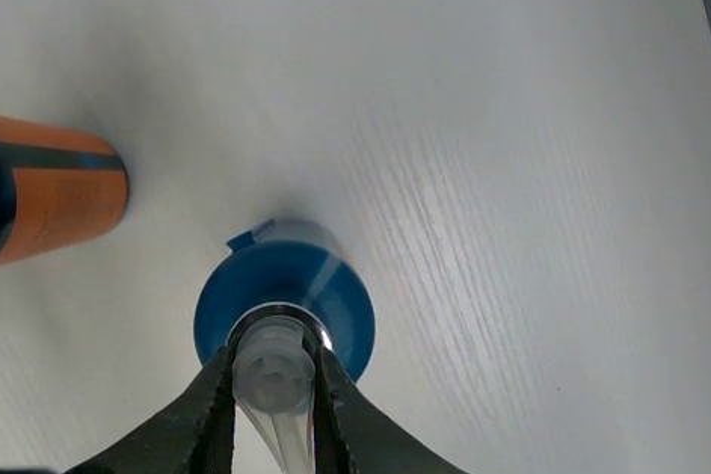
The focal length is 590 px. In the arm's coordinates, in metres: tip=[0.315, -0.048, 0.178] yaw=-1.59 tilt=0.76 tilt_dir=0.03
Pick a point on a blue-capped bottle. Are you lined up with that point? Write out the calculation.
Blue-capped bottle: pixel (287, 295)
Going straight down, the gripper lands at: (275, 357)
Error right in the image: about 0.002 m
Error up in the image: about 0.014 m
Image right, in the arm's axes = (cos(yaw), sin(yaw)) = (cos(-1.59), sin(-1.59)) = (-0.019, -1.000)
Image up, in the arm's axes = (-sin(yaw), cos(yaw)) = (1.000, -0.019)
Move = error right * image right + error up * image up = 0.002 * (-0.019, -1.000) + 0.014 * (1.000, -0.019) = (0.014, -0.002) m
Target = tip + move = (0.315, -0.048) + (0.014, -0.002) = (0.329, -0.050) m
Distance to move = sqrt(0.014^2 + (-0.002)^2) = 0.014 m
Lined up (within 0.02 m)? 0.014 < 0.02, so yes
